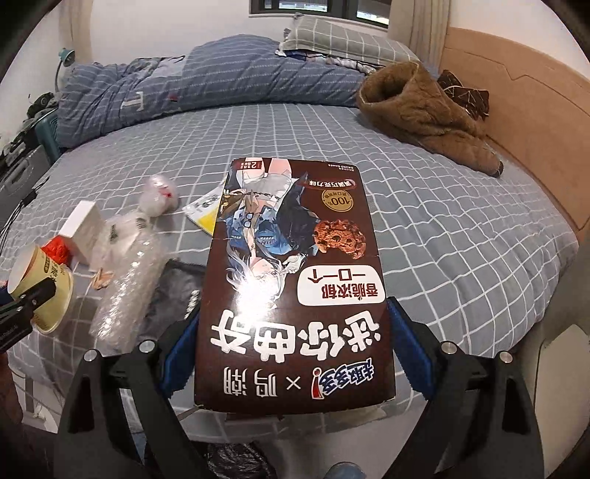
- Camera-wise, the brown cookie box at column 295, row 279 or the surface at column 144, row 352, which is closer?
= surface at column 144, row 352
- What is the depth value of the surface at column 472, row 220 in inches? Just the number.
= 12.6
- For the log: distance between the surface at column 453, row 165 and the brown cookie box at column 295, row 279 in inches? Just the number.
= 22.6
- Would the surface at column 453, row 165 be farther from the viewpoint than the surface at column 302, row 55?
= No
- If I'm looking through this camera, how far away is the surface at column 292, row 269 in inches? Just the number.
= 4.2
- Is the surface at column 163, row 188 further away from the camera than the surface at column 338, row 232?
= Yes
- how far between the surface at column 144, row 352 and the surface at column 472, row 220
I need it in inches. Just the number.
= 17.9
